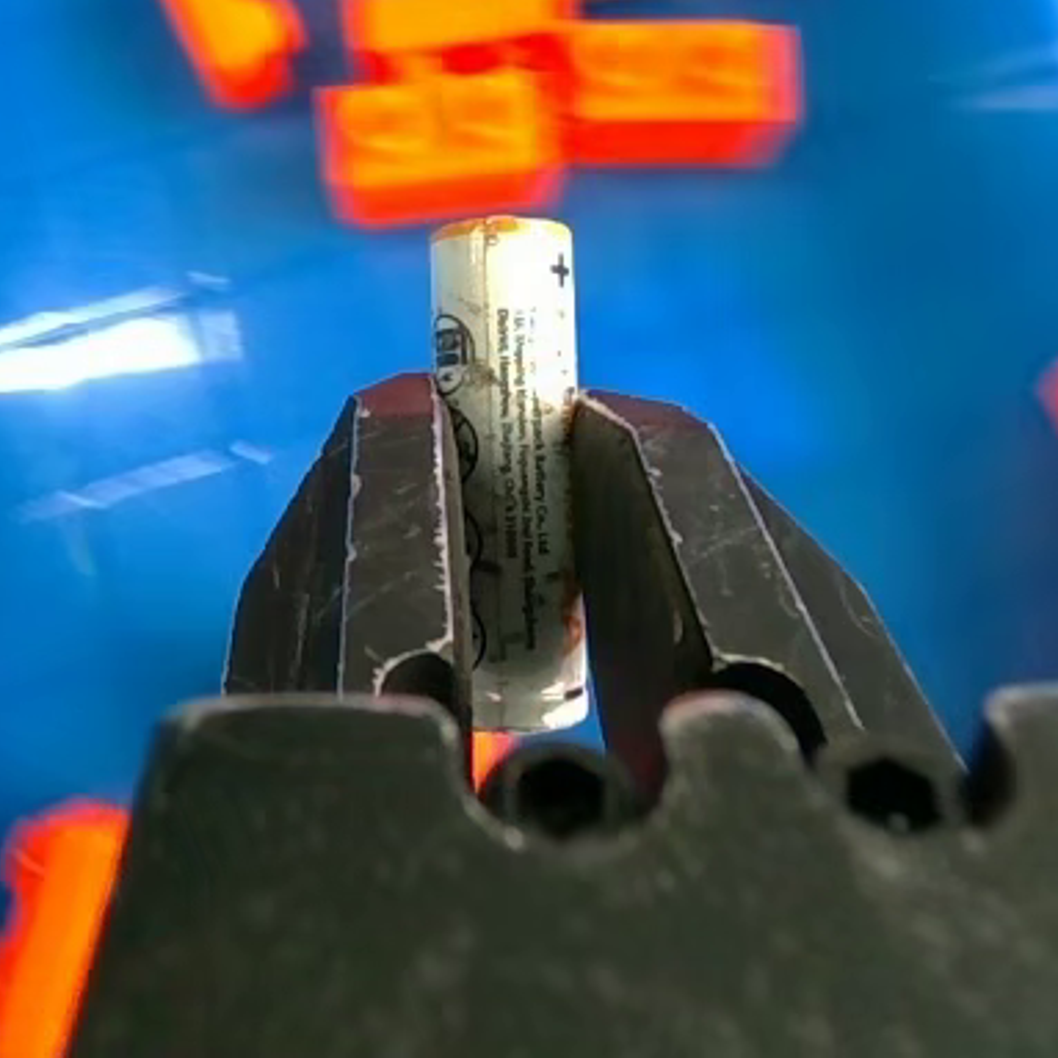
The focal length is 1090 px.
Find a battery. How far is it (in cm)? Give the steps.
Pixel: (504, 457)
Edge pixels: (500, 218), (517, 726)
Apparent size = √((517 - 500)² + (726 - 218)²) = 508 px
Actual size ≈ 5.1 cm
Distance from the camera = focal length · actual size / apparent size = 1090 · 5.1 / 508 = 10.9 cm
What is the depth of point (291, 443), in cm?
16.1
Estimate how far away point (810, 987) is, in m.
0.048
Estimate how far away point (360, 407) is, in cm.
9.9
